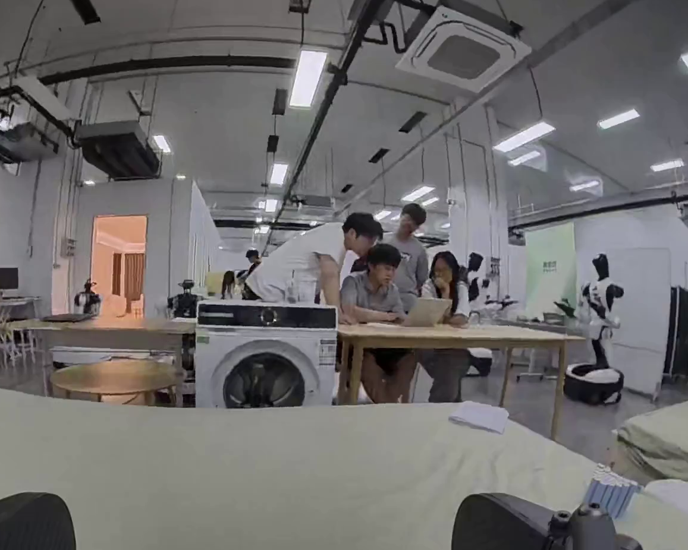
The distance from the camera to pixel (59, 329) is 1.08 m.
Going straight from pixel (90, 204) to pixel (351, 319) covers 5.95 m.
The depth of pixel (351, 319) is 2.05 m.
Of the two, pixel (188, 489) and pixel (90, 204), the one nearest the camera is pixel (188, 489).
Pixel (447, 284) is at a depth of 2.34 m.
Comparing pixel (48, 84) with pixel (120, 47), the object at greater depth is pixel (120, 47).
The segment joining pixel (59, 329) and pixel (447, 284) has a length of 2.32 m.
